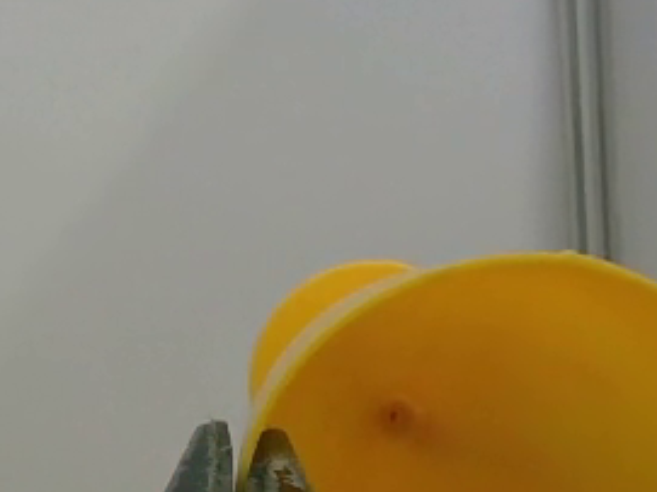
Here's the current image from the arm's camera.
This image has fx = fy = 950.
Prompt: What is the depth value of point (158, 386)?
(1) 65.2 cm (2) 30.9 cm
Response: (1)

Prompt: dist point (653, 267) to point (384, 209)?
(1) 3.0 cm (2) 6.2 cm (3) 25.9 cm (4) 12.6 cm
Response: (3)

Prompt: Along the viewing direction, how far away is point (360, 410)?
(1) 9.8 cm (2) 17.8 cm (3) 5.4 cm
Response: (2)

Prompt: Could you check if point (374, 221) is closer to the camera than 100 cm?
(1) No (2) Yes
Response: (2)

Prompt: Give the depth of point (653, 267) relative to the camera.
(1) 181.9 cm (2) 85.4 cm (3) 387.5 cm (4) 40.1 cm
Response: (2)

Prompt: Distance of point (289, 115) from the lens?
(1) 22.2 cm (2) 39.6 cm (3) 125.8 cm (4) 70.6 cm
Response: (4)

